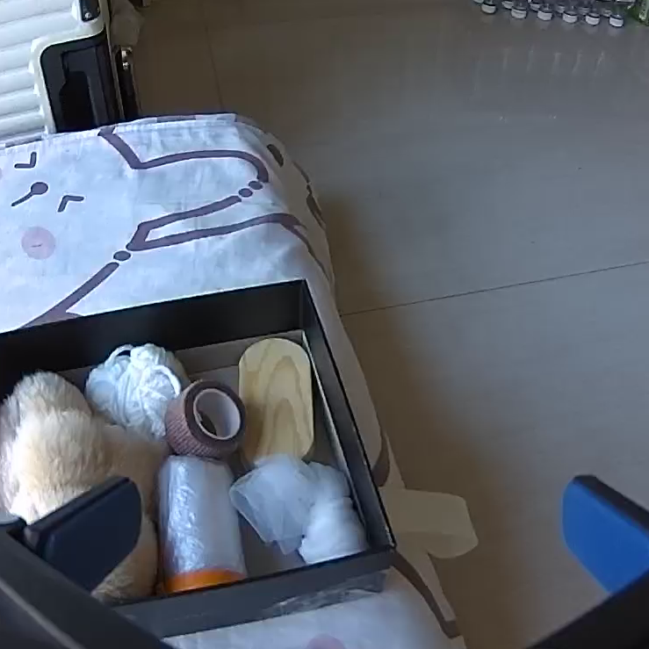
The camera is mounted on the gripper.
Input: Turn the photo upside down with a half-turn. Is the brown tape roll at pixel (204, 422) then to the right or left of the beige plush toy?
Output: left
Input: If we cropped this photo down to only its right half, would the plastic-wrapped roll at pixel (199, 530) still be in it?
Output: no
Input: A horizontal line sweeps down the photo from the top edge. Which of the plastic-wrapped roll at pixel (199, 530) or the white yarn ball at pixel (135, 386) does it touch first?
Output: the white yarn ball
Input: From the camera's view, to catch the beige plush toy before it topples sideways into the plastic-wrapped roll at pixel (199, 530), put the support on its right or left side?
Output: right
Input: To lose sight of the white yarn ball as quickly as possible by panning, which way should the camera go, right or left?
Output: right
